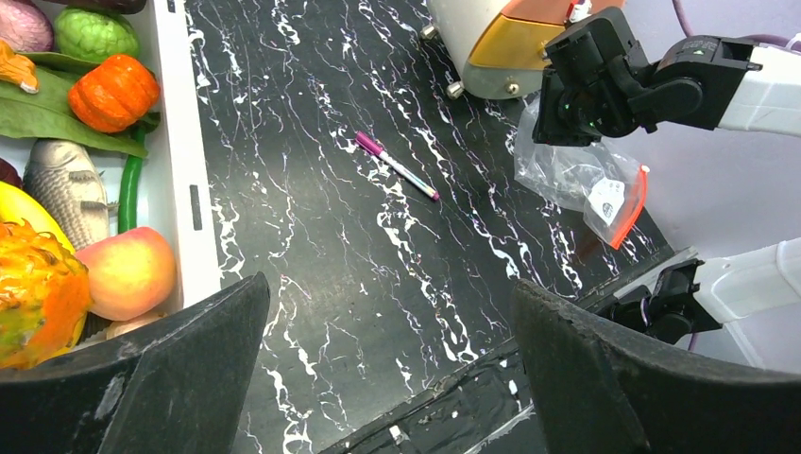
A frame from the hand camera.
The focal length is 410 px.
Q1. Is the food @ 128,260 leftwards compared to the claw? True or false?
A1. true

Q2. Which direction and how far sideways to align the fingertips with the green round fruit? Report lengths in centimeters. Reply in plain English.
A2. The sideways correction needed to align the end effector with the green round fruit is 29.4 cm to the left.

Q3. What lateral offset separates the orange pumpkin @ 112,96 from the gripper's fingertips? Report lengths in centimeters. Reply in plain English.
A3. I need to move sideways to line up with the orange pumpkin @ 112,96, and the move is 25.1 cm to the left.

Q4. How far is it, along the gripper's heading, from the fingertips to the green round fruit? Report lengths in centimeters. Reply in plain English.
A4. In the pointing direction, the distance still to close between the jaws and the green round fruit is 32.0 cm.

Q5. From this vantage point, how far off is the food @ 128,260? Report lengths in centimeters. Reply in plain English.
A5. In this image, the depth of the food @ 128,260 is roughly 30.9 cm.

Q6. Left or right: where is the purple pen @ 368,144 relative to the jaws? Reply in plain English.
A6. In the photo, the purple pen is found to the left of the gripper.

Q7. After a 10 cm push forward along its pointing axis, is the end effector still shy of the orange pumpkin @ 112,96? True or false?
A7. true

